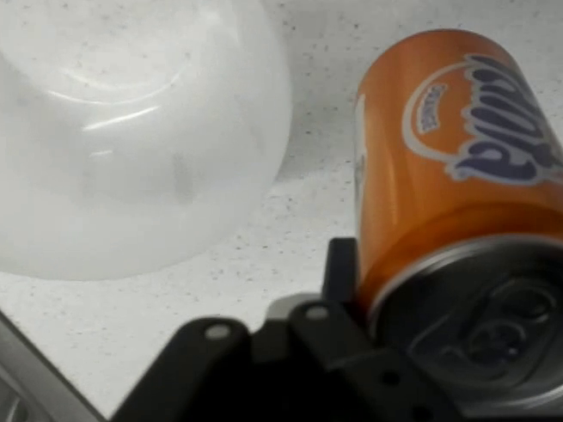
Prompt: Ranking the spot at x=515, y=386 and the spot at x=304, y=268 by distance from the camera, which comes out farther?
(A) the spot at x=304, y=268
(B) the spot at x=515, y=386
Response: (A)

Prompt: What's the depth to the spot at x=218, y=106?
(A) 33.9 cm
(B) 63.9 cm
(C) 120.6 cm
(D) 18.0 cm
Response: (A)

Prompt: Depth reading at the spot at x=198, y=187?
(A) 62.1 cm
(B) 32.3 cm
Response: (B)

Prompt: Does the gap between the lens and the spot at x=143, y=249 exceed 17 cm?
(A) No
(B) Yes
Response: (B)

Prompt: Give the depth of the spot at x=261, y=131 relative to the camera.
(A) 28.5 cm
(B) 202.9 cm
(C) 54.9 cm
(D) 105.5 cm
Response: (A)

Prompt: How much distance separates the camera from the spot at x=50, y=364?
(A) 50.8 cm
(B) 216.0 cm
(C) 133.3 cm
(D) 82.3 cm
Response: (A)

